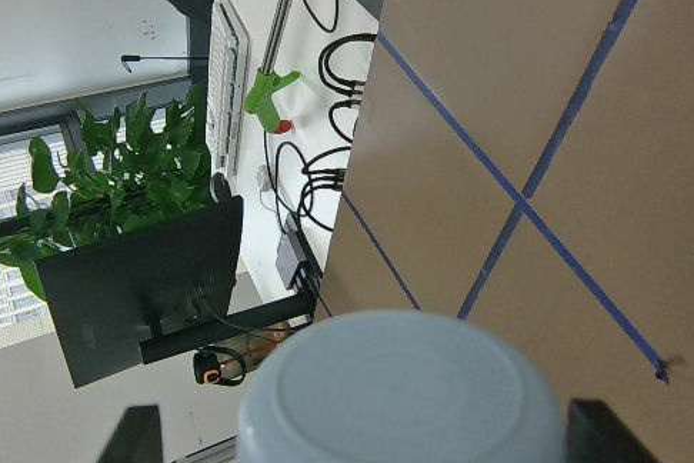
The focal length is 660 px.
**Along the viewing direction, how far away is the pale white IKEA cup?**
0.119 meters

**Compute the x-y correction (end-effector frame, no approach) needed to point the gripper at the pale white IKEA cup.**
0.001 meters right / 0.020 meters up

